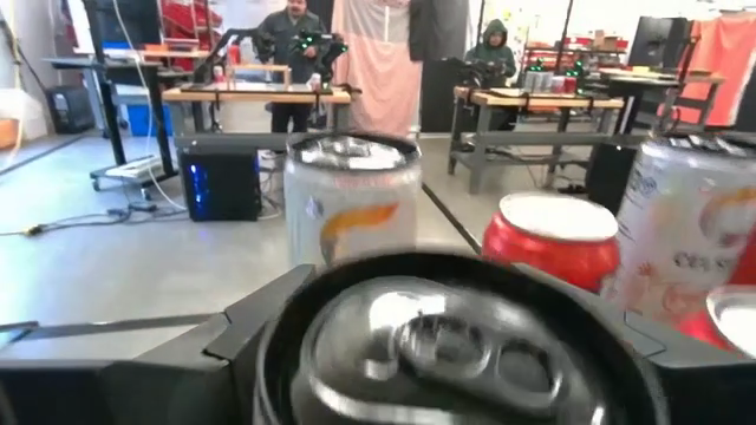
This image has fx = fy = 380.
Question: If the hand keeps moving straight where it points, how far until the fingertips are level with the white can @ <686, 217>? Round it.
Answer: About 8 centimeters.

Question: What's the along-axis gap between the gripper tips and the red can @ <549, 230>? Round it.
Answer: 6 centimeters in the pointing direction.

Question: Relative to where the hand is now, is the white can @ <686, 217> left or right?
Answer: Right, that's it.

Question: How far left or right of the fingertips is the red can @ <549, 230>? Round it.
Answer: 7 centimeters to the right or so.

